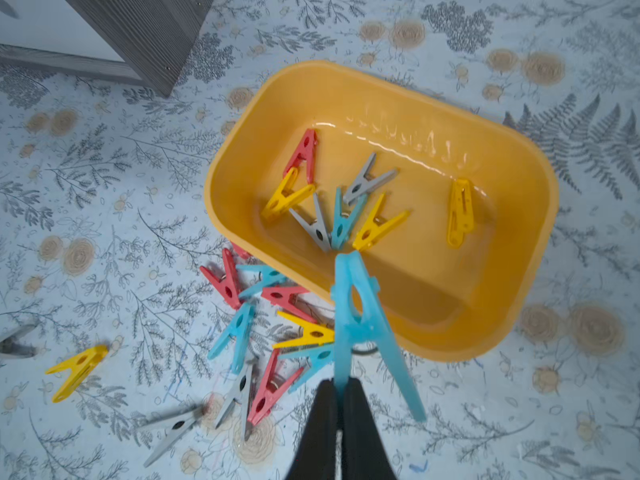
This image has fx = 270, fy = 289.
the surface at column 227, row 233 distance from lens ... 8.3 inches
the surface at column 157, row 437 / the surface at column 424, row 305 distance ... 10.2 inches
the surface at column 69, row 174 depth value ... 13.8 inches
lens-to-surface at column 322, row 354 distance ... 9.1 inches
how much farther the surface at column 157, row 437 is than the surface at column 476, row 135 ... 1.9 inches
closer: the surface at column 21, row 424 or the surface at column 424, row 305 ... the surface at column 424, row 305
